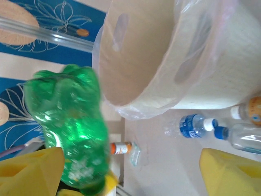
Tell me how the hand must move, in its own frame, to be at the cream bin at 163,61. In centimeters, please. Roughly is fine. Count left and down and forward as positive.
(-3, -3, +11)
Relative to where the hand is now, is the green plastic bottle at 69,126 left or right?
left
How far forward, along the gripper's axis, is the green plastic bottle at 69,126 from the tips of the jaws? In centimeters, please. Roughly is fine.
4
